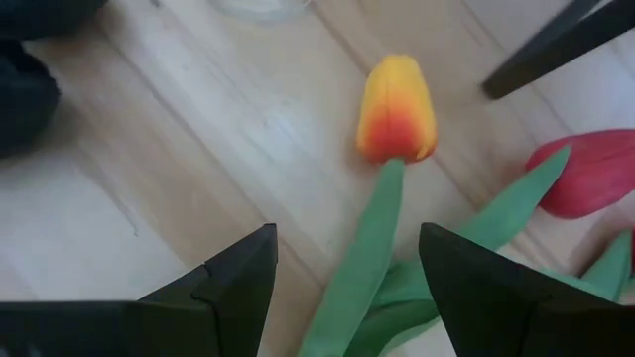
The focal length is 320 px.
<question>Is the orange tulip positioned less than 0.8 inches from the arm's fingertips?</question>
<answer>No.</answer>
